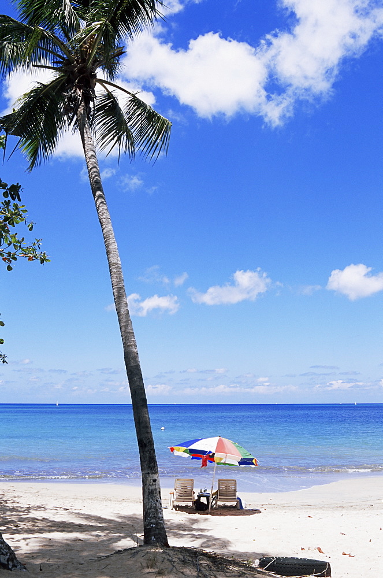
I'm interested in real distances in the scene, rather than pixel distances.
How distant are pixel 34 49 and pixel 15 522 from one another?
30.3 feet

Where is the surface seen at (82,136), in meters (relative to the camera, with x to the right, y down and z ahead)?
(-1.99, -2.78, 8.19)

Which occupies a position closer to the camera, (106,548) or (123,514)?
(106,548)

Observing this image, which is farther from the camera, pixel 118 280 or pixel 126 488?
pixel 126 488

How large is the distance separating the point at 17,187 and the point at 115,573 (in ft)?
15.9

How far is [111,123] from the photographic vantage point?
9414 mm

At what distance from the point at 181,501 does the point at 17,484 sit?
7.66 meters

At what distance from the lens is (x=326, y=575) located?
6.13 meters

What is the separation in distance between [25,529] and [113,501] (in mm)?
5248

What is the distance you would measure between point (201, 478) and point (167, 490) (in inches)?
120

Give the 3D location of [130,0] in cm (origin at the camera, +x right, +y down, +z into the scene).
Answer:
(-107, -510, 793)

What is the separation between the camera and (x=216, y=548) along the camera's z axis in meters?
7.71

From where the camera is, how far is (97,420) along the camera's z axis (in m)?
79.5

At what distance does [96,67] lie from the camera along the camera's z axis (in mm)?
8227

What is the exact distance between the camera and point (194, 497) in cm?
1248

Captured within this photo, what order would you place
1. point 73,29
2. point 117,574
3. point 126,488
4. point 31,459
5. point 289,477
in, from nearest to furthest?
point 117,574 → point 73,29 → point 126,488 → point 289,477 → point 31,459

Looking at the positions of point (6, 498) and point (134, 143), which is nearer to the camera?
point (134, 143)

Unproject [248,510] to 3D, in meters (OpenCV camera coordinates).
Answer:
(1.54, 5.97, 12.11)

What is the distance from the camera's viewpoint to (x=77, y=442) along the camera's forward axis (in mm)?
37250

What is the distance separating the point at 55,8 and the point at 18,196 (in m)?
3.99

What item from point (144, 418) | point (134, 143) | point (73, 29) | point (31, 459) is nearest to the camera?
point (144, 418)

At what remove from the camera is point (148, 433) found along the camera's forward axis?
20.0 feet

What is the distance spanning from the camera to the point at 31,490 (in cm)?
1508
